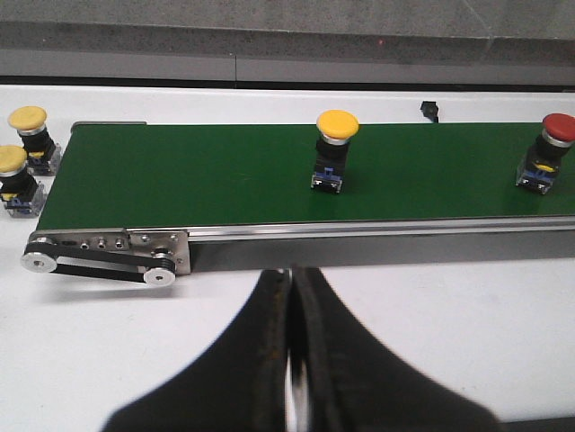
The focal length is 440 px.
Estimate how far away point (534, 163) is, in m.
0.436
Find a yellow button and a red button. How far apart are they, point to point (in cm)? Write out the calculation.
Yellow button: at (336, 123), depth ≈ 39.4 cm
Red button: at (560, 125), depth ≈ 41.3 cm
Gap across the image ≈ 21.0 cm
Depth gap = 41.3 - 39.4 = 1.9 cm
Distance = √(gap across the image² + depth gap²) = √(21.0² + 1.9²) = 21.1 cm
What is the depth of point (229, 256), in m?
0.458
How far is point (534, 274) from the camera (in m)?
0.469
